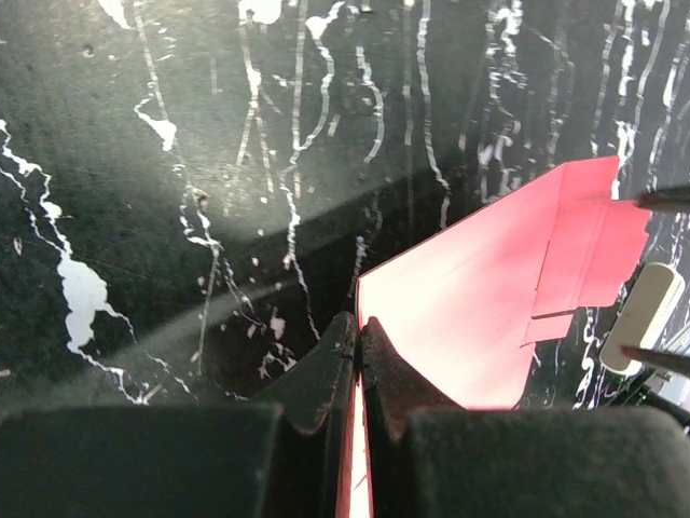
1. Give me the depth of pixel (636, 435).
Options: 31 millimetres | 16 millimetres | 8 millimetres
31 millimetres
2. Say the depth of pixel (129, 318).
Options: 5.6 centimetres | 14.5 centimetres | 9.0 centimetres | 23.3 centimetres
14.5 centimetres
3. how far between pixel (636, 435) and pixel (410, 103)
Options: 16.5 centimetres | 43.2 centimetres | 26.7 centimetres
16.5 centimetres
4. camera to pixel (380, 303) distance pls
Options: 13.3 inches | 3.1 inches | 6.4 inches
6.4 inches
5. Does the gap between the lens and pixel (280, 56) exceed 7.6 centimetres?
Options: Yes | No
Yes
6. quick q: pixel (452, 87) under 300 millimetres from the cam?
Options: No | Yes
Yes
